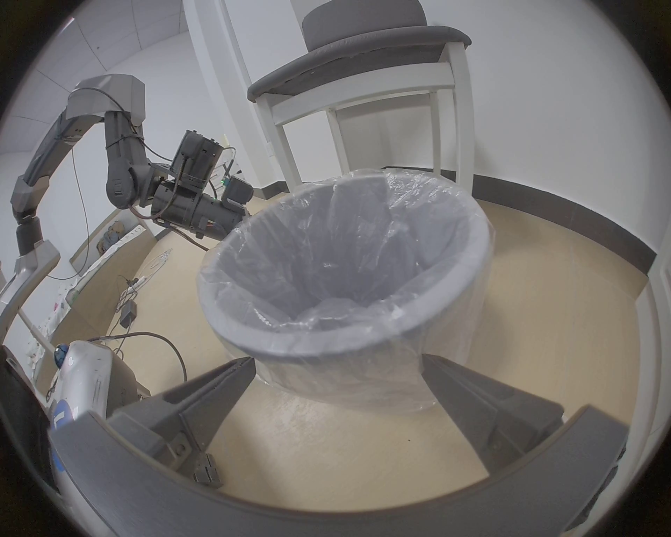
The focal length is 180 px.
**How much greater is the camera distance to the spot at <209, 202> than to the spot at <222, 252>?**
5 centimetres.

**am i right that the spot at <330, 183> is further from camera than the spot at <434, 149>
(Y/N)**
N.

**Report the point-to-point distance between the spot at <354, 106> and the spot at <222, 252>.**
63 centimetres.

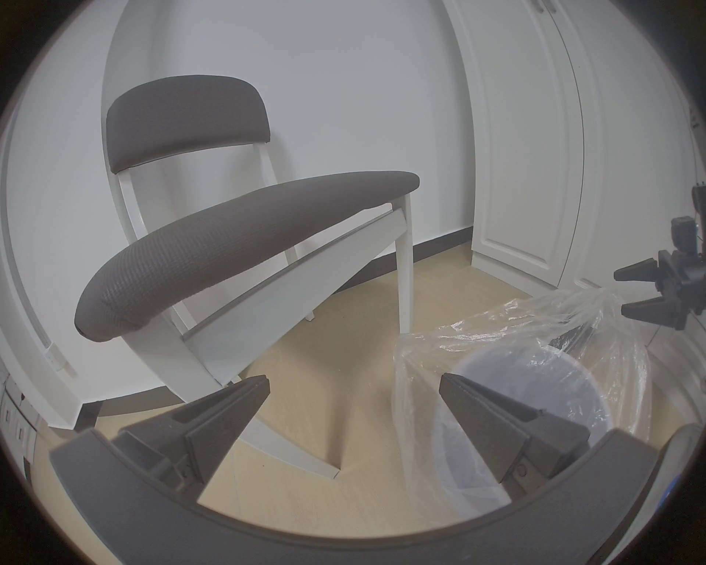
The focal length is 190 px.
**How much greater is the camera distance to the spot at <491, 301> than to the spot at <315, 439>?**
26 centimetres.

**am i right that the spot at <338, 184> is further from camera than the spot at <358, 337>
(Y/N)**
N.

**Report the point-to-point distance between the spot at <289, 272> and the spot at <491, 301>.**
73 centimetres.

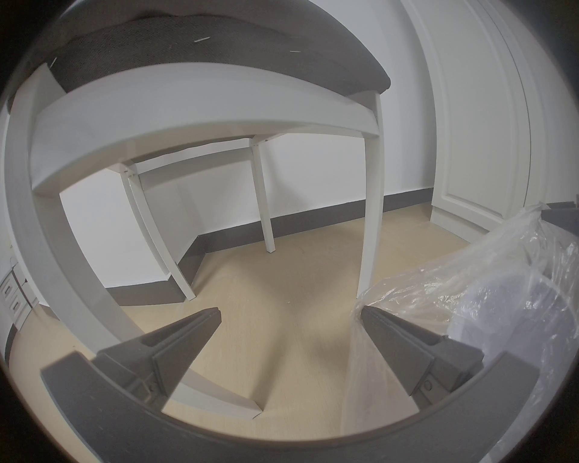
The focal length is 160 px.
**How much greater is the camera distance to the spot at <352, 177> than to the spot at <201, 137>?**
59 centimetres.

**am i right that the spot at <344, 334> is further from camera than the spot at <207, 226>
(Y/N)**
N.

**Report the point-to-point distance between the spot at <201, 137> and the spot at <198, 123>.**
1 centimetre.

